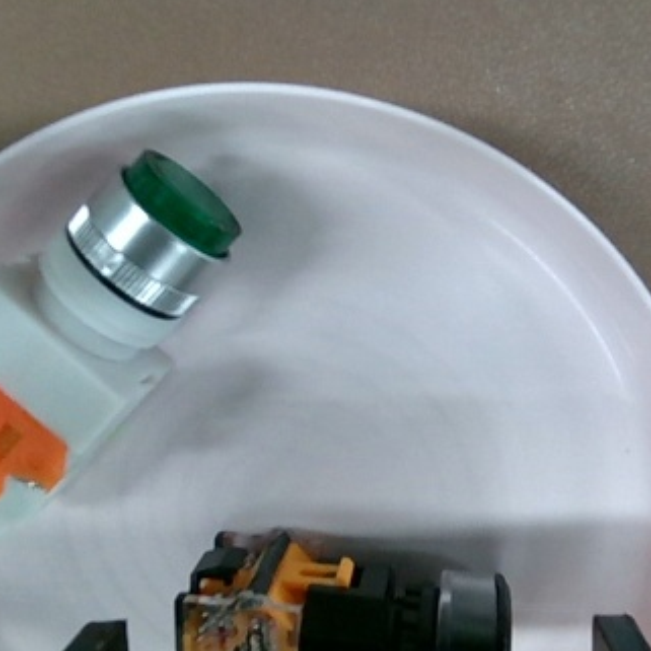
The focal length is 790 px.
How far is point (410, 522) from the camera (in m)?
0.176
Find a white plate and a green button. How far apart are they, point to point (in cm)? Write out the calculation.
White plate: at (428, 364), depth: about 16.6 cm
Green button: at (161, 185), depth: about 13.7 cm
Gap in the image plane: about 5.7 cm
Depth gap = 16.6 - 13.7 = 2.9 cm
Straight-line distance = sqrt(gap in the image plane^2 + depth gap^2) = sqrt(5.7^2 + 2.9^2) = 6.4 cm
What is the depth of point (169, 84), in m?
0.157
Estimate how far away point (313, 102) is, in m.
0.140
